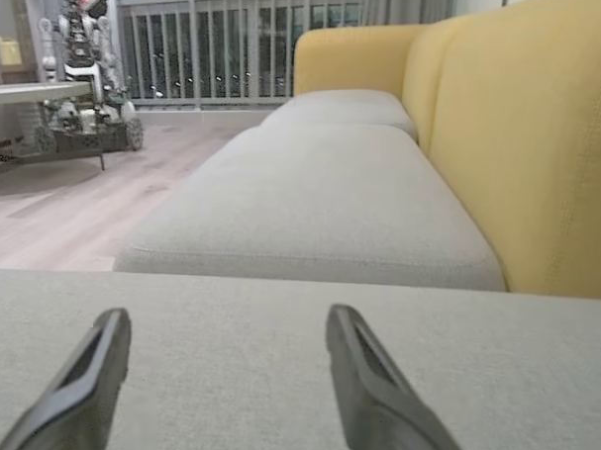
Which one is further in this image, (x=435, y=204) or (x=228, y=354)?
(x=435, y=204)

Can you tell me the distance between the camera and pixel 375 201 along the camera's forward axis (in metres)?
0.830

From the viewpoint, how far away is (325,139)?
1306mm

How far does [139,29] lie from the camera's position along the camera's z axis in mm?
4151

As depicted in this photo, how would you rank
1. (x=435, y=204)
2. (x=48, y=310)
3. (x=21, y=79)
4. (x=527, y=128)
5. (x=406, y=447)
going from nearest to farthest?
(x=406, y=447) → (x=48, y=310) → (x=527, y=128) → (x=435, y=204) → (x=21, y=79)

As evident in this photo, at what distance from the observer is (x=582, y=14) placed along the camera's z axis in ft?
2.208

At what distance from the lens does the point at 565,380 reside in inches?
14.10

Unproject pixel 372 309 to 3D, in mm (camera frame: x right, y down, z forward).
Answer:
(64, 77, 451)

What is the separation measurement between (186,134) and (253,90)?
75.6 centimetres

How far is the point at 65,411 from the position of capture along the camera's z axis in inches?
2.86

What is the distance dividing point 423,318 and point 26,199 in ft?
7.147

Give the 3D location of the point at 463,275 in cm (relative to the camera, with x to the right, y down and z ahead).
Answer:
(21.1, 6.9, 67.9)

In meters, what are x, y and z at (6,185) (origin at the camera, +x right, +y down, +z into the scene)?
(-1.492, -0.213, 2.319)

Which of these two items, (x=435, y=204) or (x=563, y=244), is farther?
(x=435, y=204)

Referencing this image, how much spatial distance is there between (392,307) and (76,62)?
2992 millimetres

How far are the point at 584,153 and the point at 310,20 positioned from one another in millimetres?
3676

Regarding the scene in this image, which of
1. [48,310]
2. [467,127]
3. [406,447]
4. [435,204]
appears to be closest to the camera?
[406,447]

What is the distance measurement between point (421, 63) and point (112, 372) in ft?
7.178

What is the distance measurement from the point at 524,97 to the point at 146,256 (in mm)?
584

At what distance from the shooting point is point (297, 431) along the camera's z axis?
289 mm

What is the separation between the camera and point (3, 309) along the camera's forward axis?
0.425 metres

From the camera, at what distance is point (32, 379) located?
0.320 metres

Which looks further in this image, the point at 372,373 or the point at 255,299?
the point at 255,299
